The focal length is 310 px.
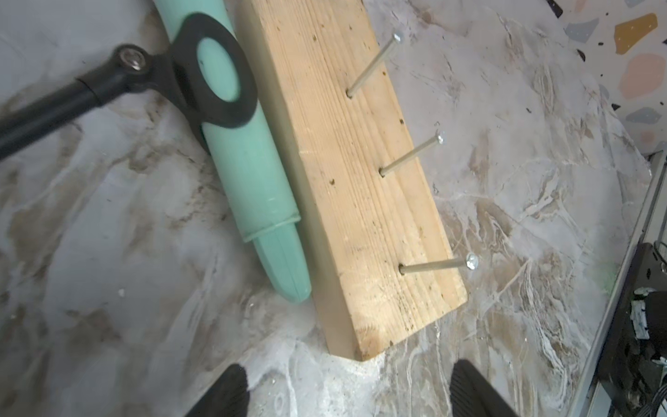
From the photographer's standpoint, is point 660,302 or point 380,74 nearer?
point 380,74

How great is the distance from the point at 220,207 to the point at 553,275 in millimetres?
293

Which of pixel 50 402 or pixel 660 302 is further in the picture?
pixel 660 302

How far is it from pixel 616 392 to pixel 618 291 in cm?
10.2

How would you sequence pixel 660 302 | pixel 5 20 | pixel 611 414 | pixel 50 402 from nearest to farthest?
pixel 50 402
pixel 5 20
pixel 611 414
pixel 660 302

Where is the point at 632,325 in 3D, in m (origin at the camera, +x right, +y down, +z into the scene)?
(0.296, 0.107, 0.297)

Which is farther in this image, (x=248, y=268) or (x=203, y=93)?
(x=248, y=268)

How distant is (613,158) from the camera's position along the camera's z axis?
0.390m

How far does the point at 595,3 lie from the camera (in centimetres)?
43.7

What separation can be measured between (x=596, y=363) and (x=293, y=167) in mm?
319

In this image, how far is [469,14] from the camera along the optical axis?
333 mm

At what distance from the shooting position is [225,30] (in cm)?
16.1

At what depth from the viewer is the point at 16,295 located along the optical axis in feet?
0.444

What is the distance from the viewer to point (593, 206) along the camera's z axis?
1.122 feet

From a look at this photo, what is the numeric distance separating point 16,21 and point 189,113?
94 mm

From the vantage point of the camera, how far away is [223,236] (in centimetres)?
17.4

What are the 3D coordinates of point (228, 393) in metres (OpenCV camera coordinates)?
(-0.027, 0.045, 0.084)

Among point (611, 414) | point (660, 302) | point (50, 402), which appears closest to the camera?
point (50, 402)

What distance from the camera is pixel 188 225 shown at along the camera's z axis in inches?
6.61

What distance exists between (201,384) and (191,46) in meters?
0.150

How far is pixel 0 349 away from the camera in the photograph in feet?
0.426

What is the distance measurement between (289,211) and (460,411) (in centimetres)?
10.7

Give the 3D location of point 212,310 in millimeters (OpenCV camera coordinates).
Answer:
(-61, 48, 163)
